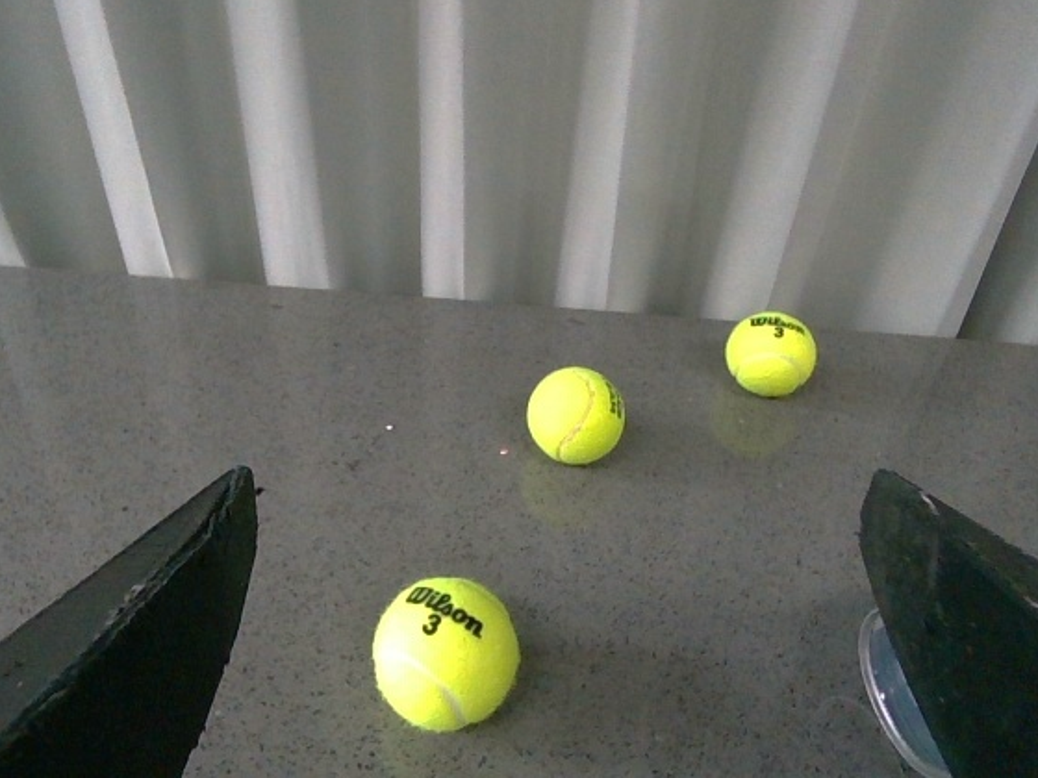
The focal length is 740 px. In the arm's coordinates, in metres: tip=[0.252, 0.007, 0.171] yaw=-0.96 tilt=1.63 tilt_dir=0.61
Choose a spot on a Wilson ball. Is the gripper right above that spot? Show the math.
Wilson ball: at (445, 652)
Going straight down, the gripper lands: below the picture
Error right in the picture ≈ -0.020 m
Error up in the picture ≈ 0.151 m
Picture right, in the arm's axes = (cos(yaw), sin(yaw)) = (cos(-0.96), sin(-0.96)) = (0.574, -0.819)
Picture up, in the arm's axes = (-sin(yaw), cos(yaw)) = (0.819, 0.574)
Move = error right · picture right + error up · picture up = -0.020 · (0.574, -0.819) + 0.151 · (0.819, 0.574) = (0.112, 0.103) m
Target = tip + move = (0.252, 0.007) + (0.112, 0.103) = (0.364, 0.110) m
Distance to move = √(0.112² + 0.103²) = 0.152 m
Lined up (within 0.02 m)? 0.152 ≥ 0.02, so no
